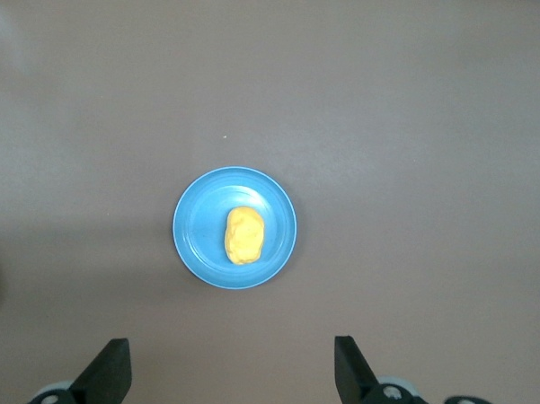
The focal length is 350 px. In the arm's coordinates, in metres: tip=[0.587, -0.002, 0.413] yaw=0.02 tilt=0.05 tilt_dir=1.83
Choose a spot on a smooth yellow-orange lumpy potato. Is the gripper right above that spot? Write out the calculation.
Smooth yellow-orange lumpy potato: pixel (244, 232)
Where the gripper would land: (249, 239)
Offset right in the picture ≈ -0.007 m
Offset up in the picture ≈ 0.010 m
Picture right, in the arm's axes = (cos(yaw), sin(yaw)) = (cos(0.02), sin(0.02)) = (1.000, 0.020)
Picture up, in the arm's axes = (-sin(yaw), cos(yaw)) = (-0.020, 1.000)
Move = offset right × picture right + offset up × picture up = -0.007 × (1.000, 0.020) + 0.010 × (-0.020, 1.000) = (-0.007, 0.010) m
New position = tip + move = (0.587, -0.002) + (-0.007, 0.010) = (0.580, 0.008) m
Distance to move = √((-0.007)² + 0.010²) = 0.012 m
Lined up (within 0.02 m)? 0.012 < 0.02, so yes
